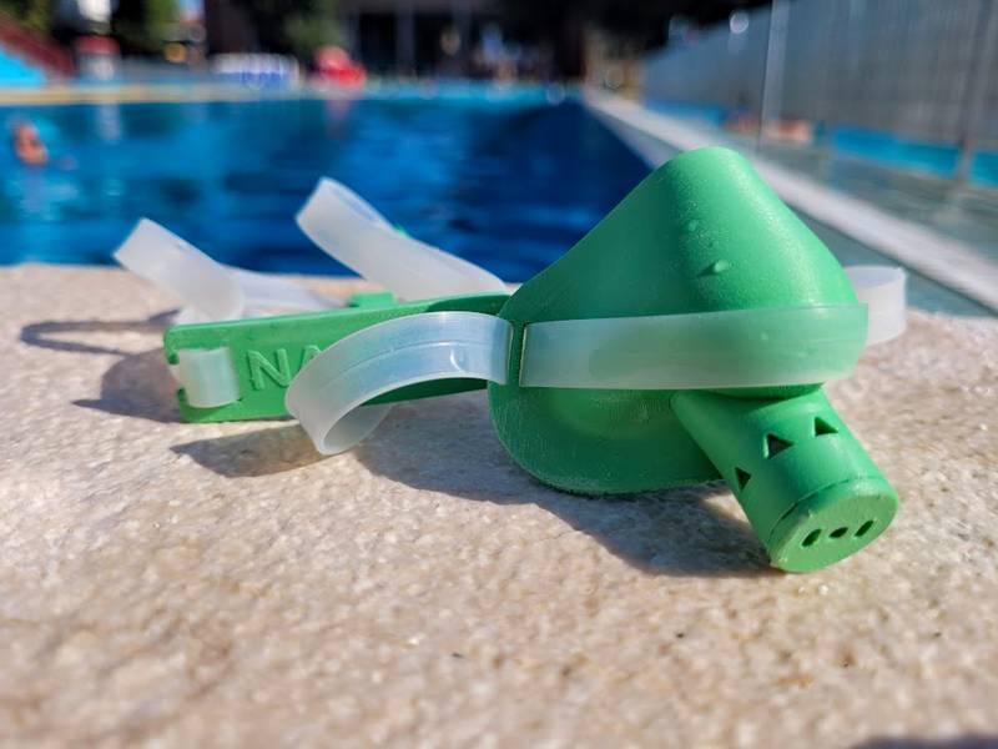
Q: For a two-finger grasp, how wide is the green nose cone, in inches? Round it.
A: roughly 2 inches
Q: Camera-to-green strap buckle range, in inches? Round it.
A: Estimated at 9 inches.
